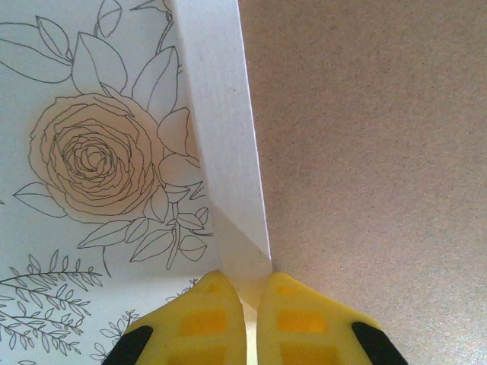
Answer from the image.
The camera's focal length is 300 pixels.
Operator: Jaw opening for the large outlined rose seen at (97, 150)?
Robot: It measures about 0.040 m.
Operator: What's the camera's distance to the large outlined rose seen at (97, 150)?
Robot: Estimated at 0.090 m.
